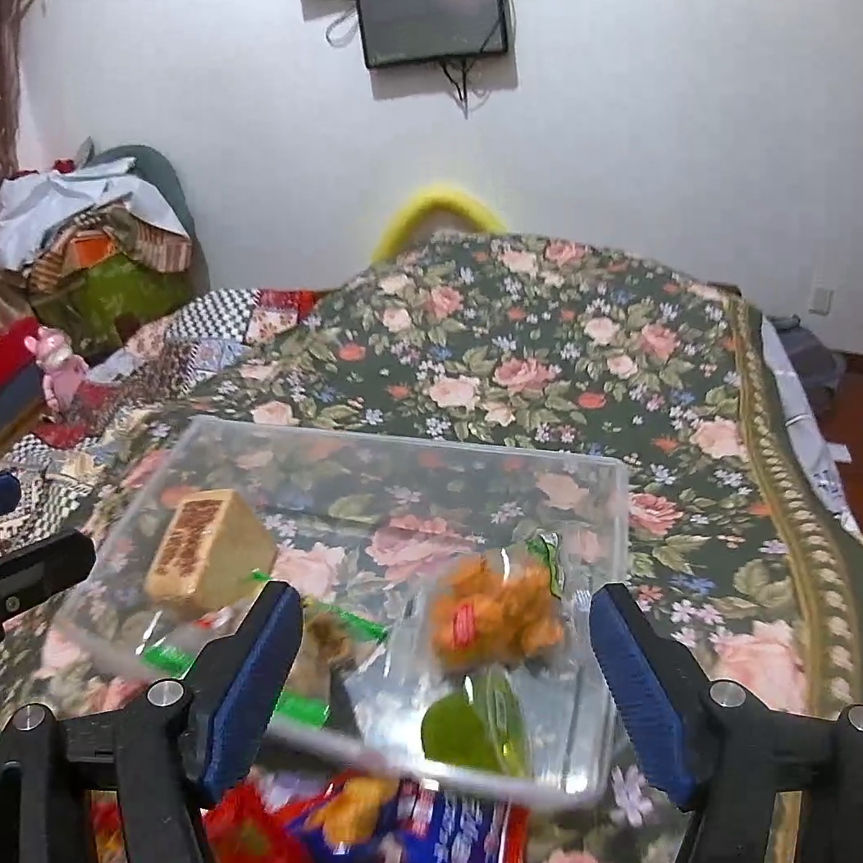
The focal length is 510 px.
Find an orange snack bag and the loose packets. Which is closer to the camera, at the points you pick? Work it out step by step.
Orange snack bag: at (499, 608), depth ≈ 21.7 cm
Loose packets: at (391, 851), depth ≈ 13.4 cm
Comparison: 13.4 < 21.7
Answer: loose packets
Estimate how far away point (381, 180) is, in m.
1.337
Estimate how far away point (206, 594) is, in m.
0.228
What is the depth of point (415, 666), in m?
0.242
